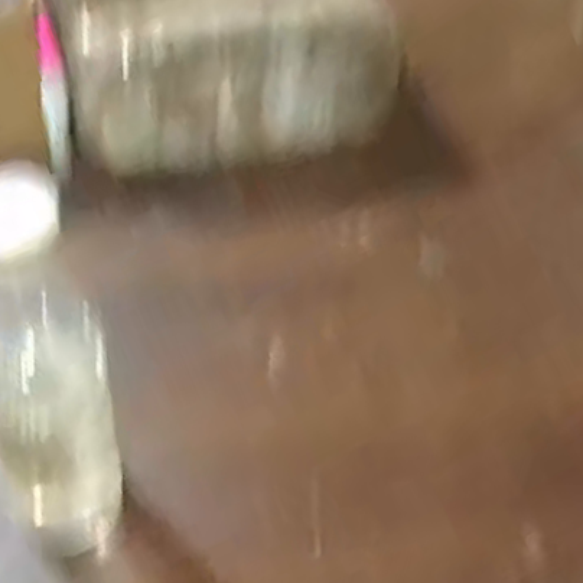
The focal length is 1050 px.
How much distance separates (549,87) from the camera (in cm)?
86.4

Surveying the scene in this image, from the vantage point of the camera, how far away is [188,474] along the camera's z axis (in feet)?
1.921

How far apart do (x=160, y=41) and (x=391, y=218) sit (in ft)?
0.655

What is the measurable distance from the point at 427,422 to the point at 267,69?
268 millimetres

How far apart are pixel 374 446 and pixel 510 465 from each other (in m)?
0.078

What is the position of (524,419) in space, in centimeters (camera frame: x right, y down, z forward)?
(13.8, 7.6, 63.5)

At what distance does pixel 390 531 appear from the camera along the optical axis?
1.882 feet

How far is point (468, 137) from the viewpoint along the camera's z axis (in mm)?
828

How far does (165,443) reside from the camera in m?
0.600

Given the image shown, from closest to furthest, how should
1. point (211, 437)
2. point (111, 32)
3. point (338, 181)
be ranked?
1. point (211, 437)
2. point (111, 32)
3. point (338, 181)

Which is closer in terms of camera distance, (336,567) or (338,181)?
(336,567)

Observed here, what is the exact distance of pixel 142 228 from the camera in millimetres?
718

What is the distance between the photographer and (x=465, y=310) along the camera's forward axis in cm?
68.6

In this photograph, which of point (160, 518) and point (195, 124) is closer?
point (160, 518)

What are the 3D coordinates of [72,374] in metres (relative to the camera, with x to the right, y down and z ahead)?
(-0.106, 0.040, 0.505)

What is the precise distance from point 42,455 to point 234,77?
1.084ft

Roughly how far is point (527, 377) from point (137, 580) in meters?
0.271

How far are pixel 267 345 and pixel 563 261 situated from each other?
21.2cm

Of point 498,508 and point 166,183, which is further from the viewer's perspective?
point 166,183

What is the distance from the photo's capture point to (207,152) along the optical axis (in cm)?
75.5

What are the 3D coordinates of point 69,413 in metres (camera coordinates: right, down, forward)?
(-0.108, 0.059, 0.506)

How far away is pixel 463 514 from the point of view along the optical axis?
1.920 feet

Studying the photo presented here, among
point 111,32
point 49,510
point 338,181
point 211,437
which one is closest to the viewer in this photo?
point 49,510
